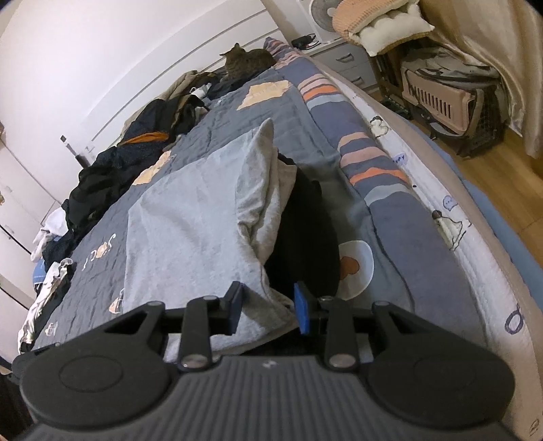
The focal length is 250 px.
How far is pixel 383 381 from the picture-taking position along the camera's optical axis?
47mm

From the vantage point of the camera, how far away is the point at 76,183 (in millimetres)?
2083

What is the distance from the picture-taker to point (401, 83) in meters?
0.895

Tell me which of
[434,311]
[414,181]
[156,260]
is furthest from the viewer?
[414,181]

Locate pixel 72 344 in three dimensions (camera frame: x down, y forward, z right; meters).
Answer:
(0.033, 0.050, -0.056)

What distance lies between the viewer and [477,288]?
0.536 ft

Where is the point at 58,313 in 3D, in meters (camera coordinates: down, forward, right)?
(0.292, 0.605, -0.720)

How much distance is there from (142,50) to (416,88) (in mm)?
1710

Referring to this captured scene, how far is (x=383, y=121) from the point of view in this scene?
15.60 inches

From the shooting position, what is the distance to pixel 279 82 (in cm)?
79.1

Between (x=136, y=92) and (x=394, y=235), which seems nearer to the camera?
(x=394, y=235)

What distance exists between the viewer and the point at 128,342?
58mm

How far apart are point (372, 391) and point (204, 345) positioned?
4.5 centimetres

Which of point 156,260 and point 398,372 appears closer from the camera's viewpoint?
point 398,372

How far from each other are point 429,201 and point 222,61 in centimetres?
160.8

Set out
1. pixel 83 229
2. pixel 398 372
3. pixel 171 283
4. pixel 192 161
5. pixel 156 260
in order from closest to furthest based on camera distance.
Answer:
1. pixel 398 372
2. pixel 171 283
3. pixel 156 260
4. pixel 192 161
5. pixel 83 229

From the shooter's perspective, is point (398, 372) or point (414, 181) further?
point (414, 181)

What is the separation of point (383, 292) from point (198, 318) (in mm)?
179

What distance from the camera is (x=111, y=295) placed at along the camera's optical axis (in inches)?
18.24

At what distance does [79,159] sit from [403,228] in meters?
2.610

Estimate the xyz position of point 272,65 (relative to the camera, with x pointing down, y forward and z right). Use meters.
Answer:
(-0.821, 1.088, 0.016)

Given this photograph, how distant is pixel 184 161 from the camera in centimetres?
70.1

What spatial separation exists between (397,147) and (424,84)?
25.64 inches
